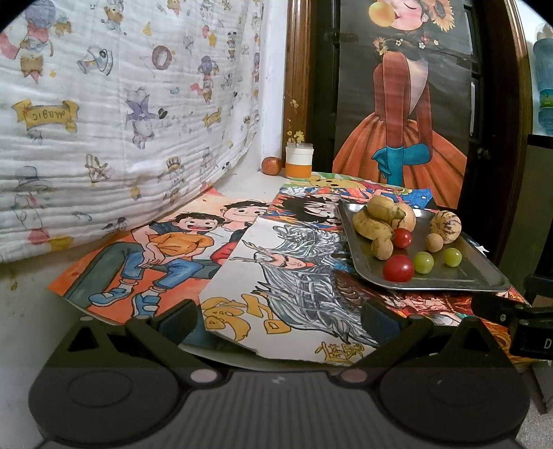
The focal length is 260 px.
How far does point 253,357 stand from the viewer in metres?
0.145

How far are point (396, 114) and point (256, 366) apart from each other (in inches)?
41.50

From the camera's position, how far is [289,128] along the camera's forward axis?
780 millimetres

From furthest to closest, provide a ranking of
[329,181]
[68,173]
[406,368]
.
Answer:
[329,181] > [68,173] > [406,368]

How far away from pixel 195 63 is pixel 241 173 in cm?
38.6

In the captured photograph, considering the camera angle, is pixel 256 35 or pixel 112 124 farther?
pixel 256 35

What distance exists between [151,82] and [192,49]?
11.0cm

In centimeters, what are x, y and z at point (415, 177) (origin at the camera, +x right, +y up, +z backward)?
(57.8, 26.0, -95.1)

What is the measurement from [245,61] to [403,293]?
598 mm

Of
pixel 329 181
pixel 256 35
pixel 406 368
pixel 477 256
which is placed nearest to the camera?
pixel 406 368

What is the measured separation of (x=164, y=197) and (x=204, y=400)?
12.66 inches

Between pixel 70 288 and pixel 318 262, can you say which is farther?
pixel 318 262

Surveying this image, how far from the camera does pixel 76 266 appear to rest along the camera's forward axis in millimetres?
203

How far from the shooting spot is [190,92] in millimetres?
322

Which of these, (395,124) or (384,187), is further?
(395,124)

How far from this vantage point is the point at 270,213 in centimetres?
42.3

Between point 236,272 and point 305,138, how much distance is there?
26.92 inches

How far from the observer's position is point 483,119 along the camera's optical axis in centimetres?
76.1

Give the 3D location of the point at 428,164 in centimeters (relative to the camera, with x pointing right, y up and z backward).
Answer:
(63.0, 31.6, -91.4)

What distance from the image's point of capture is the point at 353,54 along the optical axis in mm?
810

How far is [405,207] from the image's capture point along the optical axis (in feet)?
1.163

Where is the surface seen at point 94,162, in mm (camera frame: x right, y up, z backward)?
(-183, 76, -198)

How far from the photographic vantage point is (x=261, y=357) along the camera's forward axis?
14.4cm
